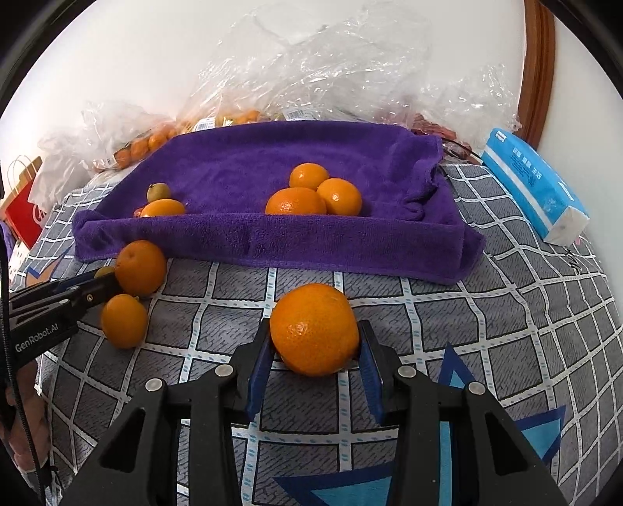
If you measured from the camera, would the point at (321, 89) or the grey grid-patterned cloth located at (506, 311) be closer?
the grey grid-patterned cloth located at (506, 311)
What's the distance to the point at (197, 204) from the camera position? Use centimetres. No need to be exact.
21 cm
Tell me which of the point at (260, 282) and the point at (434, 333) is more distant from the lens.
the point at (260, 282)
How far is it from the point at (434, 333) over to the grey grid-patterned cloth located at (506, 311)? Use centimetres. No need to be exact.
6 cm
